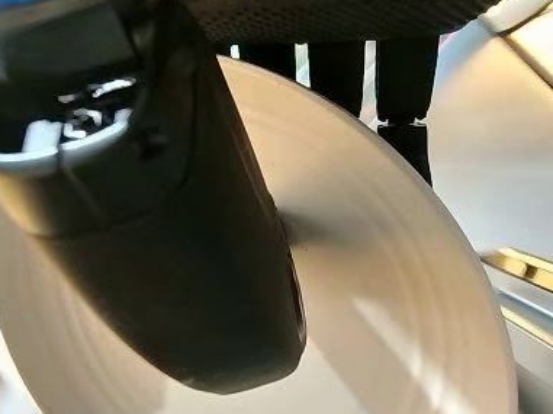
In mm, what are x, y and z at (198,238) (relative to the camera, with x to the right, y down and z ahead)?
(-12, 5, 65)

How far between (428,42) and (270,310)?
75mm

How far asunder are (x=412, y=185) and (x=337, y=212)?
0.099 ft

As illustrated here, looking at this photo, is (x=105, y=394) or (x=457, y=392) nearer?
(x=457, y=392)

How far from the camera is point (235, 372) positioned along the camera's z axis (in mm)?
92

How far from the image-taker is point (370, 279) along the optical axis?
14.0 cm

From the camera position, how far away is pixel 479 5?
0.07m

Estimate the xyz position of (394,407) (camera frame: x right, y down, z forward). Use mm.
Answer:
(41, 70, 150)

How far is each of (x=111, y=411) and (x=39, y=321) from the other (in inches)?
1.87

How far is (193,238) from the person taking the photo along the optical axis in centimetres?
6.5

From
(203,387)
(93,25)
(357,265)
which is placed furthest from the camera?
(357,265)

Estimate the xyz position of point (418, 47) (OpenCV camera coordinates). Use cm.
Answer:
(3.6, -4.0, 11.0)

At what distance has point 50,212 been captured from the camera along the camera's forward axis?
0.06 meters

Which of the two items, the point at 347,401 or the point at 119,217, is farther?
the point at 347,401

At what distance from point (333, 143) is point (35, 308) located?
12.9 cm

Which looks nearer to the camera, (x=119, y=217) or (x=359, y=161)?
(x=119, y=217)

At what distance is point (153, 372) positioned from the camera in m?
0.18

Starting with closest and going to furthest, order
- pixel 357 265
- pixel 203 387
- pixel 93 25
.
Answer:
1. pixel 93 25
2. pixel 203 387
3. pixel 357 265

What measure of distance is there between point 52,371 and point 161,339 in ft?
0.40

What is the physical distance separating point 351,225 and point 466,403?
0.207ft

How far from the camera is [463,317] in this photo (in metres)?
0.12

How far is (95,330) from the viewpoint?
0.580ft

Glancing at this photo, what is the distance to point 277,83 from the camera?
110mm
